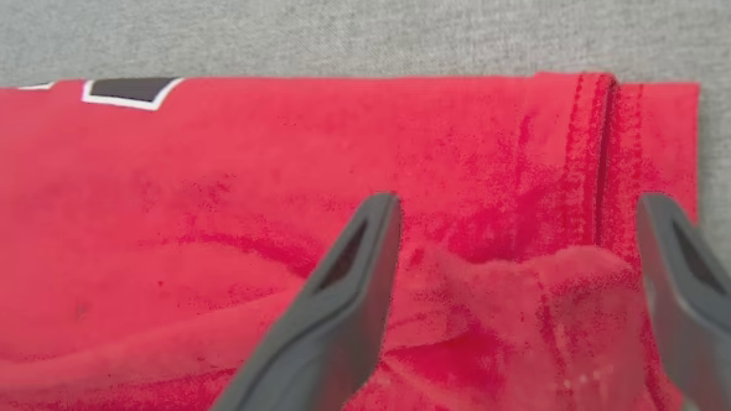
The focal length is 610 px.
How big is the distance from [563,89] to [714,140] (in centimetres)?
3.6

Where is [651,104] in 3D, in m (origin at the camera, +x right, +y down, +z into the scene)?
(0.064, -0.023, 0.126)

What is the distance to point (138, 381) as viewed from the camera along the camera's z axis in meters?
0.18

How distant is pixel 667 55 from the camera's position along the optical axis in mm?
131

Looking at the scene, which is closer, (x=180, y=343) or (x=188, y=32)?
(x=180, y=343)

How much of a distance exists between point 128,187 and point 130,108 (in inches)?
1.02

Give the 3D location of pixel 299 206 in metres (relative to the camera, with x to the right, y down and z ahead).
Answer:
(-0.016, 0.000, 0.164)

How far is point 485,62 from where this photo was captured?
6.11 inches

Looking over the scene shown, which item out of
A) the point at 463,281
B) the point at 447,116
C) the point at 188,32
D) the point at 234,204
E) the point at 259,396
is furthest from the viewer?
the point at 188,32

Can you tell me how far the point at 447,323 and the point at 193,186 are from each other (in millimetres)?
86

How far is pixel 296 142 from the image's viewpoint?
6.69 inches

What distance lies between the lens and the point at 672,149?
4.80 inches

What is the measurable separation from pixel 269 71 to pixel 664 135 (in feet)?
0.39

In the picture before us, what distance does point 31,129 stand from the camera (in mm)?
227

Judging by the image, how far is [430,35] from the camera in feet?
0.55

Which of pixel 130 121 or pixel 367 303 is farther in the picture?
pixel 130 121

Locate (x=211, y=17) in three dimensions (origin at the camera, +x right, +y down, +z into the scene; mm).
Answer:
(-50, -63, 215)

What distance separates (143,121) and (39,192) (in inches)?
1.78

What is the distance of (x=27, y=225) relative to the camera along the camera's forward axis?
0.22 meters

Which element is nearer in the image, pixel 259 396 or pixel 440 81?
pixel 259 396

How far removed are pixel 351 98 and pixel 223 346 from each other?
0.07 metres

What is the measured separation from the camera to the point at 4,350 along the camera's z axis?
210 mm

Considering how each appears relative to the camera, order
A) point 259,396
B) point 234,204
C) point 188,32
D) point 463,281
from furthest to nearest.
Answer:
point 188,32 → point 234,204 → point 463,281 → point 259,396
